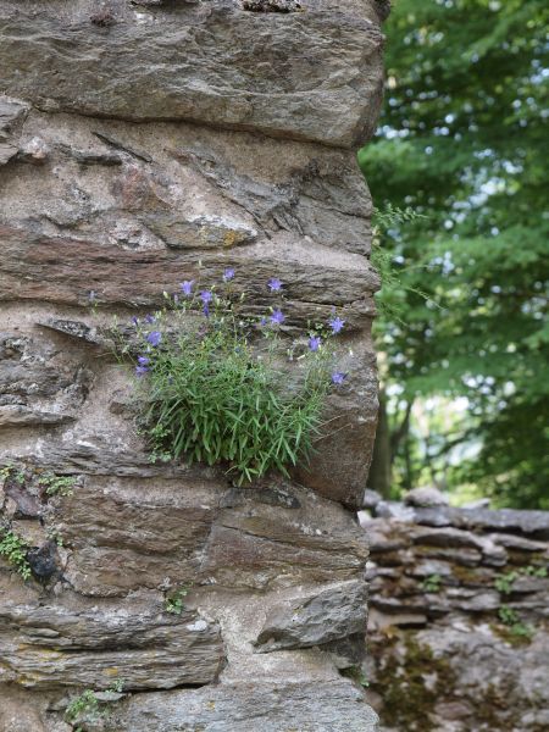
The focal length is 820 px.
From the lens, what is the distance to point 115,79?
246 centimetres

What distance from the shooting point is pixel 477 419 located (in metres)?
9.10

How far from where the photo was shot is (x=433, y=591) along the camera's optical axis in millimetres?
5051

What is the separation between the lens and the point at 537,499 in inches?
333

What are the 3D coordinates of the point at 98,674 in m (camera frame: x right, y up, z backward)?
(-0.46, -0.81, -2.15)

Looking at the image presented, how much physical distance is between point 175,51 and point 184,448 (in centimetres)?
120

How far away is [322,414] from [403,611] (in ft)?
9.85

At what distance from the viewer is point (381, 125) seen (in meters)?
8.49

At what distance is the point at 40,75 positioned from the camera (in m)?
2.43

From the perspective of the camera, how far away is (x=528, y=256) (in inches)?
252

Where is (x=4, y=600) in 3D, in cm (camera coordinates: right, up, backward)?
(-71, -62, -217)

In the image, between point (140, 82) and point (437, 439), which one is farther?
point (437, 439)

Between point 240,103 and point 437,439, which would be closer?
point 240,103

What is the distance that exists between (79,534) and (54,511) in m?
0.09

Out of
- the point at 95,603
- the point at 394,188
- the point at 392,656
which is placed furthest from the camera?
the point at 394,188

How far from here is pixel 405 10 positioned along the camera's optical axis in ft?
23.4

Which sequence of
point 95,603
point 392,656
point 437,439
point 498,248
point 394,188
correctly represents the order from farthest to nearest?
point 437,439 > point 394,188 > point 498,248 > point 392,656 > point 95,603

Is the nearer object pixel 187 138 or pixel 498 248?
pixel 187 138

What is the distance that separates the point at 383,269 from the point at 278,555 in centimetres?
130

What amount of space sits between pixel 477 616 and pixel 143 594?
329 centimetres

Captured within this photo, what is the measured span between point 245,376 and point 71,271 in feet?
1.93

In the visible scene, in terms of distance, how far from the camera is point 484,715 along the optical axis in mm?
4559

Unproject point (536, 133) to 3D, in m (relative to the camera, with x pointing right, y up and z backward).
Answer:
(2.36, 2.09, -7.38)
